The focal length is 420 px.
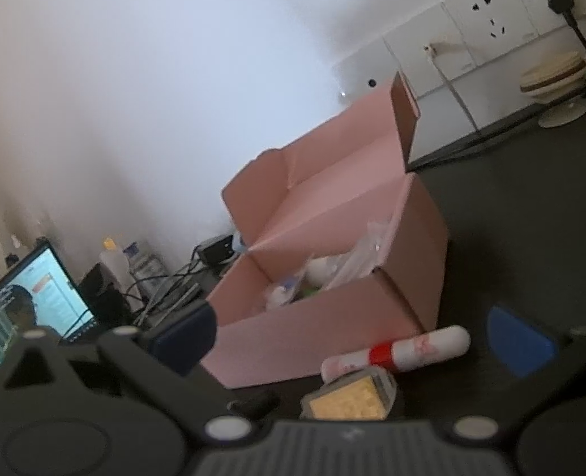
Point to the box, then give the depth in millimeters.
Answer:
(324,329), 229 millimeters

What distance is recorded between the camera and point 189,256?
2.718 feet

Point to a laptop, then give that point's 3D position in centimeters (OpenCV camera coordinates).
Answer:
(29, 306), at (-55.8, 15.2, 75.0)

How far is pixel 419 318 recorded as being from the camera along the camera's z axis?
20.9 centimetres

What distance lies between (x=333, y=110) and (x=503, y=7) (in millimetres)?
263

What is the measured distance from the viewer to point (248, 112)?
23.95 inches

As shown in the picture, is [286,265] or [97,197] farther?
[97,197]

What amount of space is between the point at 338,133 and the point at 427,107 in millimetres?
139

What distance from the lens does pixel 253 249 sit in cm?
37.6

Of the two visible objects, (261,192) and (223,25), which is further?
(223,25)

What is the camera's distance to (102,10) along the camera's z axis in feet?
2.05

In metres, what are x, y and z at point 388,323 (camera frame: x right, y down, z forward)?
(0.049, 0.045, 0.211)

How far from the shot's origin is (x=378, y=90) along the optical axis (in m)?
0.40

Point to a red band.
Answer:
(381, 356)

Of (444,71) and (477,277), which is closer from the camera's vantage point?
(477,277)

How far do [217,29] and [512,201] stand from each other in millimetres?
482

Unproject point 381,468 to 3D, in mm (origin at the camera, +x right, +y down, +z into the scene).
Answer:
(11, 32, 50)

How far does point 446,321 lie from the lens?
22.2 centimetres

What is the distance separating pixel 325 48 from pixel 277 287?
34.1cm

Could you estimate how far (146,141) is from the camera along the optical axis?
2.388ft
